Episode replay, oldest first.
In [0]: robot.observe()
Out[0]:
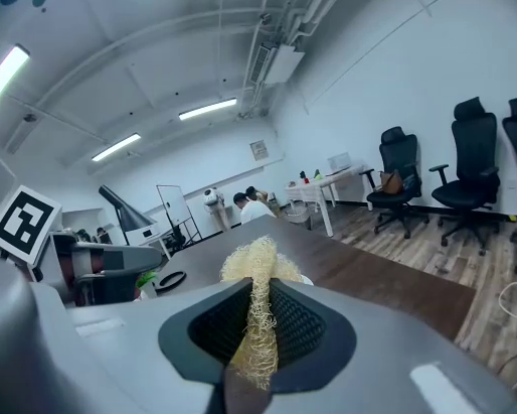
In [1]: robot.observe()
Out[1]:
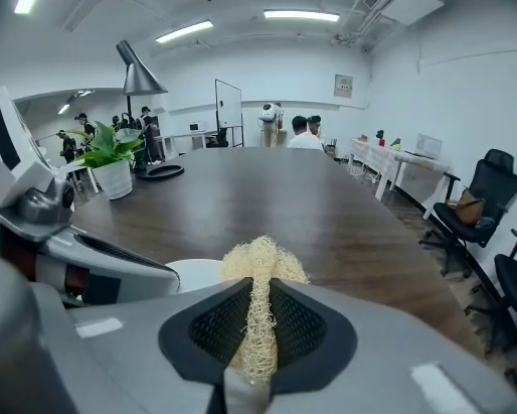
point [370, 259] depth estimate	0.15 m.
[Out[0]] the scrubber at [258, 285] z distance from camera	0.10 m.
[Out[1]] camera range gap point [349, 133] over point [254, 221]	2.91 m.
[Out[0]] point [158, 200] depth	3.77 m.
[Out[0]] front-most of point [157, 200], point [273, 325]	Point [273, 325].
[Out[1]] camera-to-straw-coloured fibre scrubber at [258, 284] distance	0.10 m.
